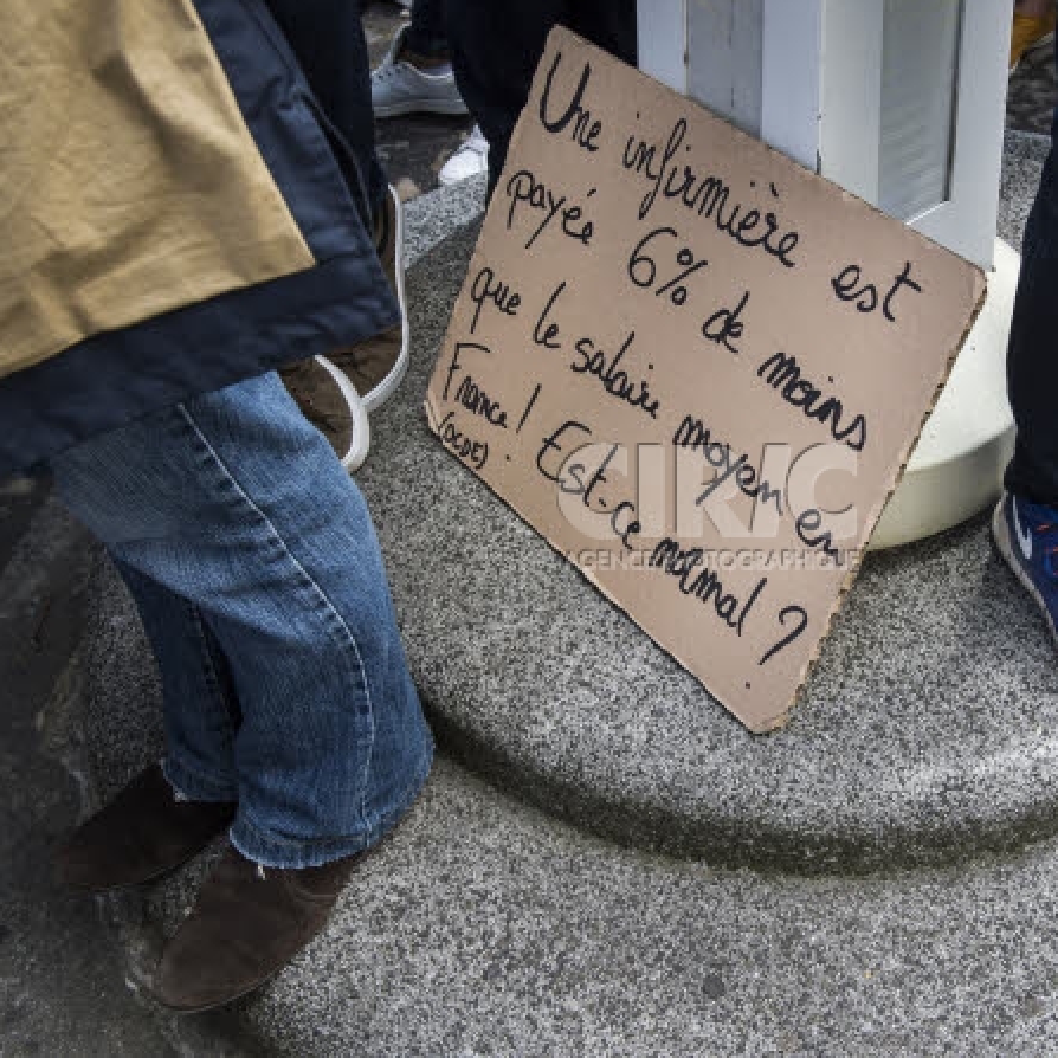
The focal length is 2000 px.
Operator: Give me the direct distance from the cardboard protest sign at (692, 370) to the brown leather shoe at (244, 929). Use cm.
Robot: approx. 59.8 centimetres
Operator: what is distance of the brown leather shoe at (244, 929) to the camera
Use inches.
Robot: approx. 62.9 inches
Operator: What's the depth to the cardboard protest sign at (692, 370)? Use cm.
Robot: approx. 174.9 centimetres
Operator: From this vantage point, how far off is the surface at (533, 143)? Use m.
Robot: approx. 1.887 metres
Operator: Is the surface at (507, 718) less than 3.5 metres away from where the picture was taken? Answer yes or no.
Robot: yes
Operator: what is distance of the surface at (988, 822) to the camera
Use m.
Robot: approx. 1.625 metres
